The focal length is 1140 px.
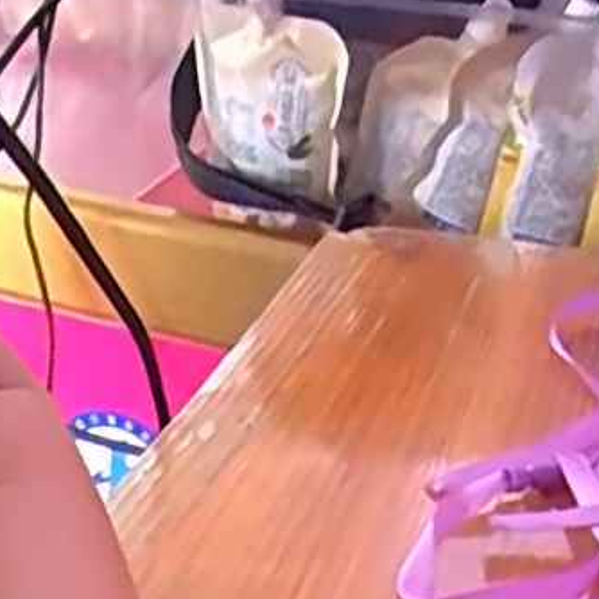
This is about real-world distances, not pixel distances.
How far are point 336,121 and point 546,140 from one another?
0.113 meters

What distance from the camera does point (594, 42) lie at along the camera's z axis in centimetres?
56.1

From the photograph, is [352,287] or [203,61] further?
[203,61]

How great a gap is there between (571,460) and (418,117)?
29.3 centimetres

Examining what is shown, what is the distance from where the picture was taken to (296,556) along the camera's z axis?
0.313 m

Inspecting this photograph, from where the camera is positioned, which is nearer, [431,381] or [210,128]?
[431,381]

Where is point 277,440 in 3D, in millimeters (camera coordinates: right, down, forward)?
(-8, 48, 384)

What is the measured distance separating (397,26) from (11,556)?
0.427m

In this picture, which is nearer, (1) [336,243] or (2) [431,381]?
(2) [431,381]

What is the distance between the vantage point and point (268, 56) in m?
0.602

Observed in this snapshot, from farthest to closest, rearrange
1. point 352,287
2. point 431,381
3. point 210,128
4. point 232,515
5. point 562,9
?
point 210,128
point 562,9
point 352,287
point 431,381
point 232,515

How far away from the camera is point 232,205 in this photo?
651mm

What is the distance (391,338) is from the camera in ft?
1.473

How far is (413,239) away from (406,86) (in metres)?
0.098

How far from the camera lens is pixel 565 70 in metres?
0.574

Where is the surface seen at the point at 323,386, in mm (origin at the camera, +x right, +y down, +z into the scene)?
(9, 32, 421)

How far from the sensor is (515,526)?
1.055 feet

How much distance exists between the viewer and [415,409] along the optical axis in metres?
0.390

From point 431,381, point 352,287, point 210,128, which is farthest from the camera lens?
point 210,128

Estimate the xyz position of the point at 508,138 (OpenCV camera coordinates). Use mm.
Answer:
(107, -82, 582)

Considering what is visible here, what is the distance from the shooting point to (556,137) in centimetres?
57.8

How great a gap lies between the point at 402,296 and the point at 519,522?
0.572ft

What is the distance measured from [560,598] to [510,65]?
1.123 ft
